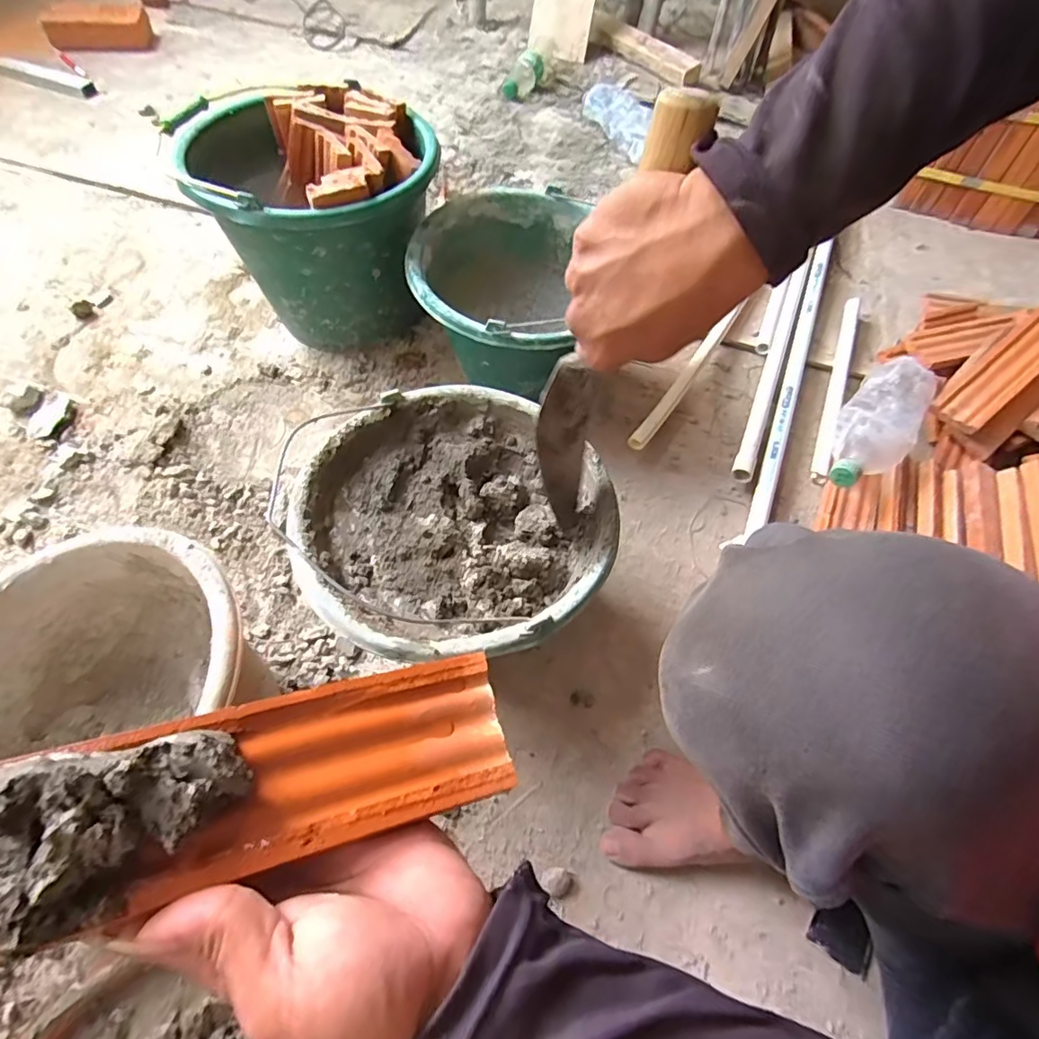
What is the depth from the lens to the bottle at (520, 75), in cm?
119.7
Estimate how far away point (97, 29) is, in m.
1.16
